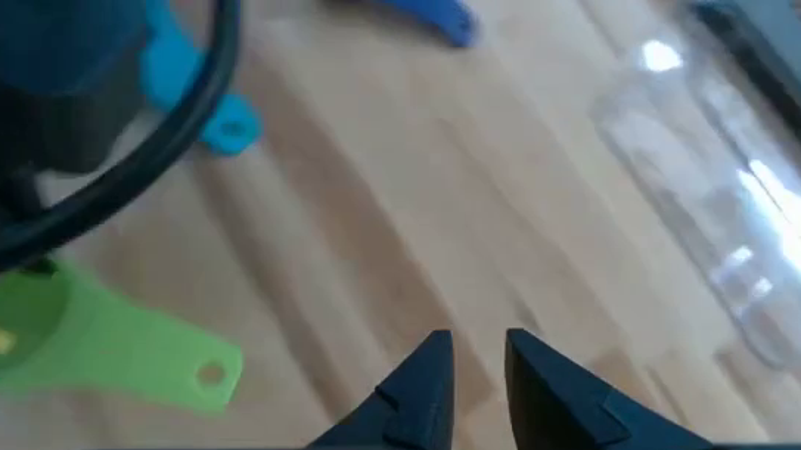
Question: how much further does the gripper need to advance to be level with the green measuring cup
I need it in millimetres. Answer in JSON.
Answer: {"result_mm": 69}

